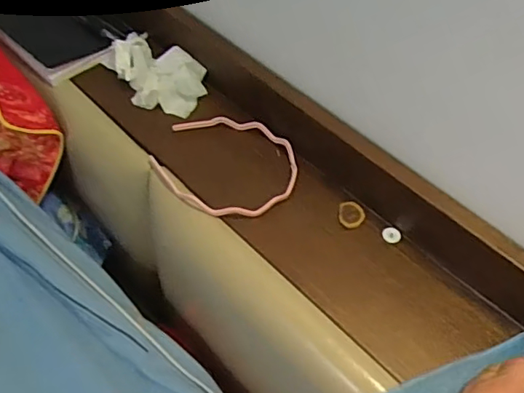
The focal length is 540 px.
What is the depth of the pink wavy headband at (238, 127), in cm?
55.7
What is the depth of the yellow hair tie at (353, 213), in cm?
52.7
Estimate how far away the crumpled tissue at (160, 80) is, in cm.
62.2
